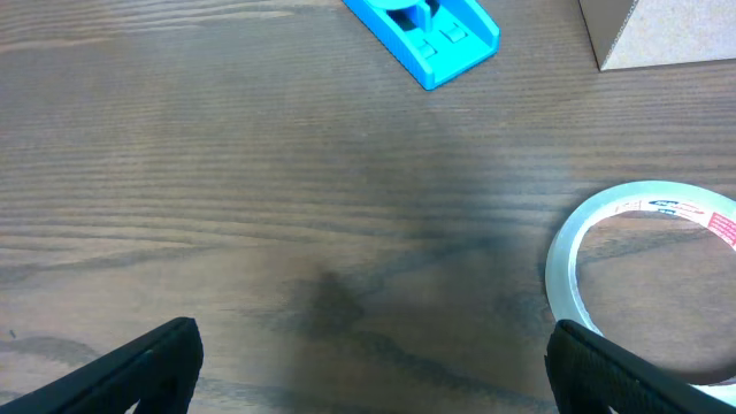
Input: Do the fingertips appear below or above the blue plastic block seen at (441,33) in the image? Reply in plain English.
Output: The fingertips appear below the blue plastic block seen at (441,33) in the image.
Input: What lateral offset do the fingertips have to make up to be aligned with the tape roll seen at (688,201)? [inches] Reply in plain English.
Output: Estimate: 5.5 in right.
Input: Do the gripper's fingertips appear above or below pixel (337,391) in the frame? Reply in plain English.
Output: In the frame, the gripper's fingertips are above pixel (337,391).
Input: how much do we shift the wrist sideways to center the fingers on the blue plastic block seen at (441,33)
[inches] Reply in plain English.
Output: Close to 1.7 in right.
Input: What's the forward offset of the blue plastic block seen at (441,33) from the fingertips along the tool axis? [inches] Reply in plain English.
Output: About 7.1 in along the axis.
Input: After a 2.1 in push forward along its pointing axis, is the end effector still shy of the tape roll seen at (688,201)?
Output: yes
